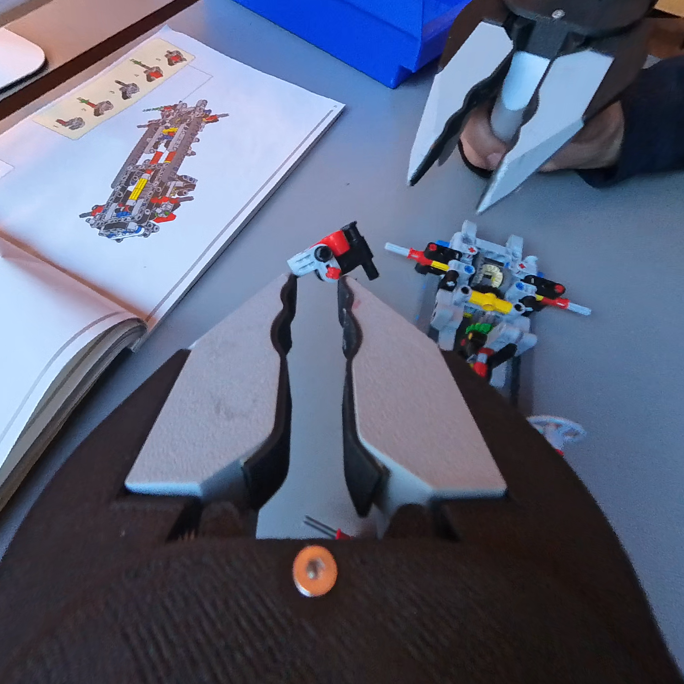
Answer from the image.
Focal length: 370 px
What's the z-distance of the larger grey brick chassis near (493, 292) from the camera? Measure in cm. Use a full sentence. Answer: The distance between the lens and the larger grey brick chassis near (493, 292) is 22.8 centimetres.
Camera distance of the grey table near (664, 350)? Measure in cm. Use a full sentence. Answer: Relative to the camera, the grey table near (664, 350) sits at a depth of 25.9 centimetres.
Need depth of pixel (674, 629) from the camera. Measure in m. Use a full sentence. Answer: From where the picture was taken, pixel (674, 629) is about 0.192 metres away.
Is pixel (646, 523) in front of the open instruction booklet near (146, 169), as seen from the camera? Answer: Yes
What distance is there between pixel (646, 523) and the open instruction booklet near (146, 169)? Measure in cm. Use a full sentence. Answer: As the crow flies, pixel (646, 523) to the open instruction booklet near (146, 169) is 37.5 centimetres.
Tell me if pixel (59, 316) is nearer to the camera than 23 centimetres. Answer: Yes
